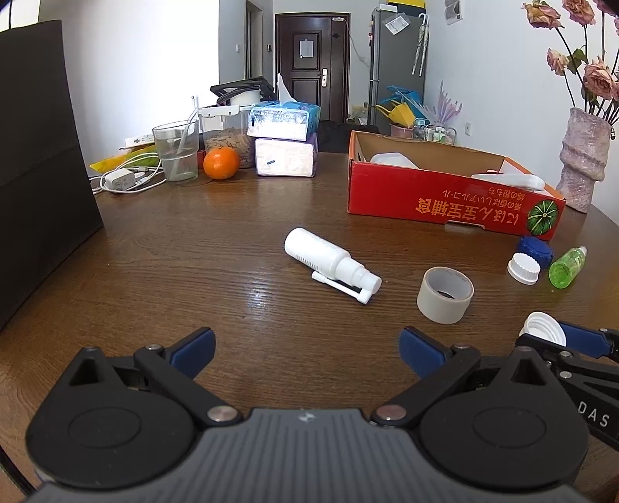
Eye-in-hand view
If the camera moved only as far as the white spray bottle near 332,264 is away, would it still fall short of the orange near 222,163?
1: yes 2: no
1: yes
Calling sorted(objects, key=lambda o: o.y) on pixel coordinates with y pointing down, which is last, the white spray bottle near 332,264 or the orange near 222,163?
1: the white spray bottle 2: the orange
1: the white spray bottle
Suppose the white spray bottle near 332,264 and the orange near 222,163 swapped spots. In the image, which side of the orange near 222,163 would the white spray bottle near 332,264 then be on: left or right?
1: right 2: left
2: left
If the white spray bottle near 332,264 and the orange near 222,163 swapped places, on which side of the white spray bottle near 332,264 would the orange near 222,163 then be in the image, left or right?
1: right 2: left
1: right
